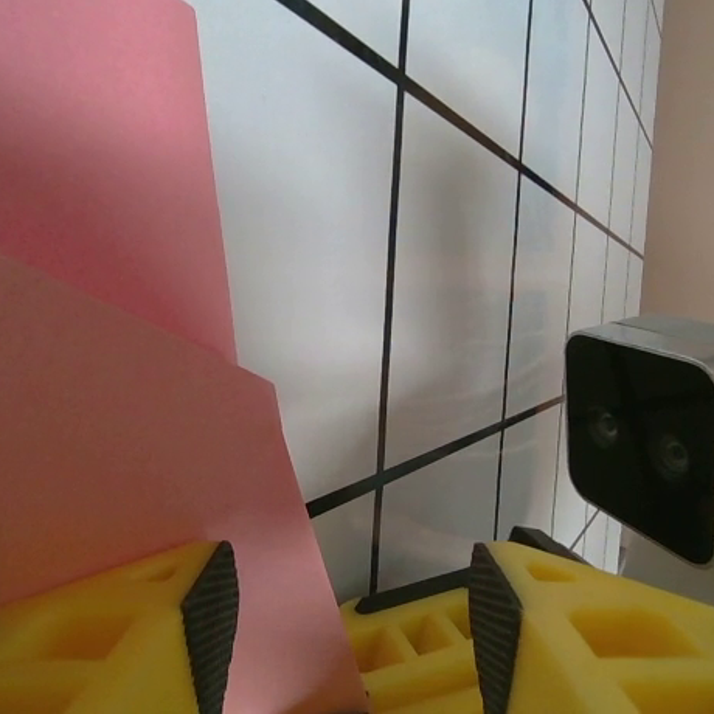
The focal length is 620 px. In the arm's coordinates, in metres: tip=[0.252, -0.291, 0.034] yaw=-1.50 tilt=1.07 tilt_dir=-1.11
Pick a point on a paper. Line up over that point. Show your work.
Paper: pixel (27, 104)
Where the gripper would land: (247, 538)
Gap right in the picture ≈ -0.030 m
Gap up in the picture ≈ 0.065 m
Picture right, in the arm's axes = (cos(yaw), sin(yaw)) = (cos(-1.50), sin(-1.50)) = (0.071, -0.997)
Picture up, in the arm's axes = (-sin(yaw), cos(yaw)) = (0.997, 0.071)
Move = gap right × picture right + gap up × picture up = -0.030 × (0.071, -0.997) + 0.065 × (0.997, 0.071) = (0.063, 0.035) m
Target = tip + move = (0.252, -0.291) + (0.063, 0.035) = (0.315, -0.256) m
Length of the move = √(0.063² + 0.035²) = 0.072 m
Lined up already (within 0.02 m)? 0.072 ≥ 0.02, so no
